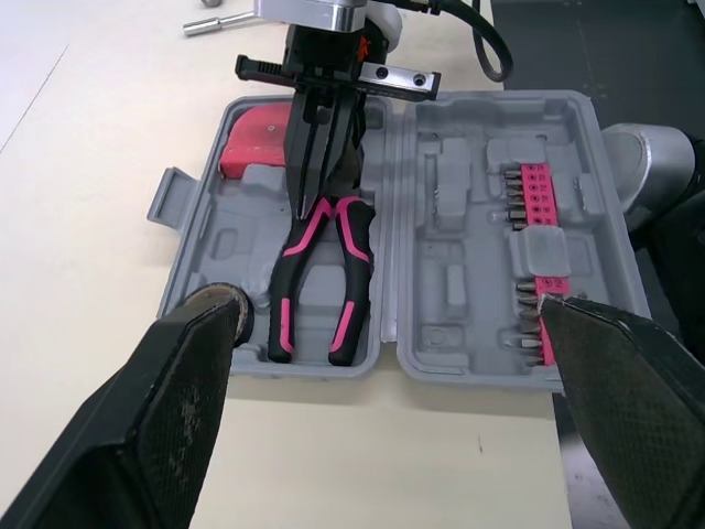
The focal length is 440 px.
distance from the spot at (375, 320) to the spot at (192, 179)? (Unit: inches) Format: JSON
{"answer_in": 5.8}
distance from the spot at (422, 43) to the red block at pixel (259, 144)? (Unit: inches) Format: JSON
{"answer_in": 6.5}
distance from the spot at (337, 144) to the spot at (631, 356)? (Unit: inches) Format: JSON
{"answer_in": 7.5}
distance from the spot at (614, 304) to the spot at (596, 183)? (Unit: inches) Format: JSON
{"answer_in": 2.8}
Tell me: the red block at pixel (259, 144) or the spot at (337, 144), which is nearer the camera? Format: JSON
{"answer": "spot at (337, 144)"}
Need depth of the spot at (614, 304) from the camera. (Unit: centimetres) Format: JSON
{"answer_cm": 21.9}
